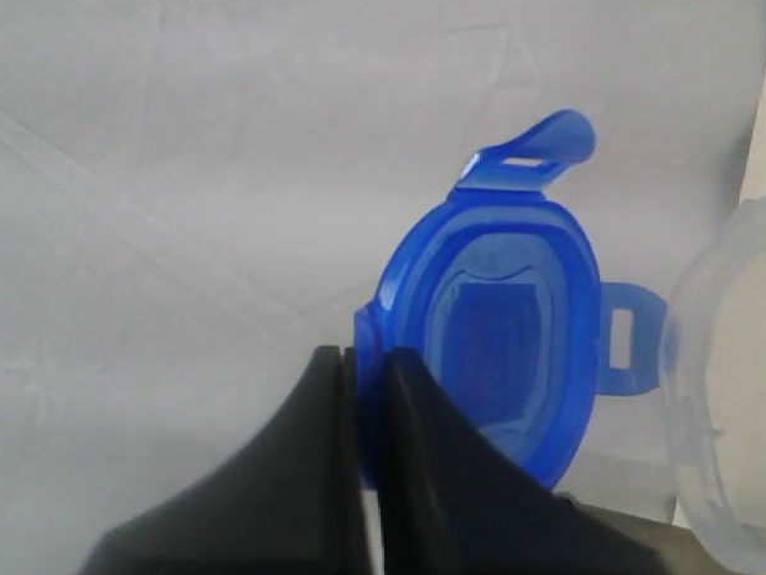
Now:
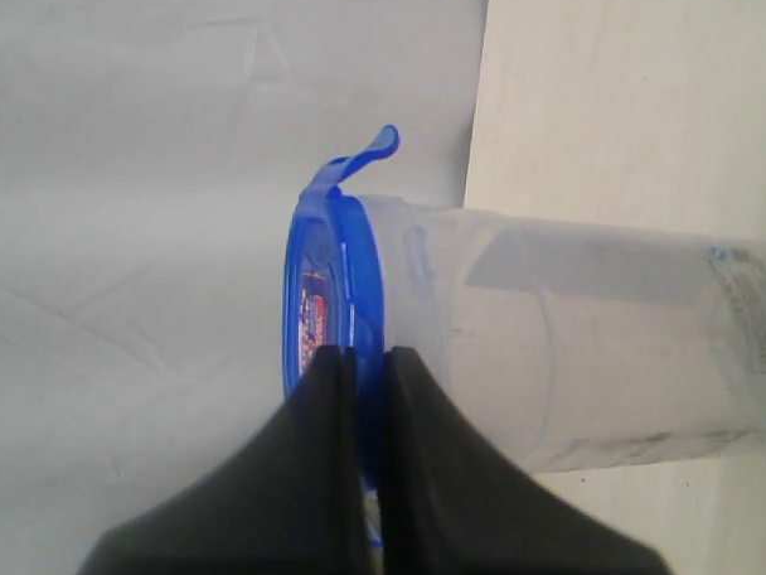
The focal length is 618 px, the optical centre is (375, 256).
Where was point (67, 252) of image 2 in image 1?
[309, 253]
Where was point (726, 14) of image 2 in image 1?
out of view
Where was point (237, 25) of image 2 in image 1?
[487, 30]
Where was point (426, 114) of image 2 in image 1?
[691, 122]
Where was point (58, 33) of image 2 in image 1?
[318, 44]
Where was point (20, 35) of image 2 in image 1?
[285, 47]
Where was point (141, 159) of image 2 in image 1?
[382, 166]
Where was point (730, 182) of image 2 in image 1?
out of view
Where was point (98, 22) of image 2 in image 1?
[355, 32]
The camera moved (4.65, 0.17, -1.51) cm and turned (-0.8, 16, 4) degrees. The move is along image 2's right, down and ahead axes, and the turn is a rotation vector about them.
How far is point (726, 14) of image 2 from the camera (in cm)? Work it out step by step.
Match in image 1: out of view, so can't triangulate
Depth by eye ≈ 25.8 cm
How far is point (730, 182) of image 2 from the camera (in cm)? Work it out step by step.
Match in image 1: out of view, so can't triangulate
Depth by eye ≈ 25.3 cm
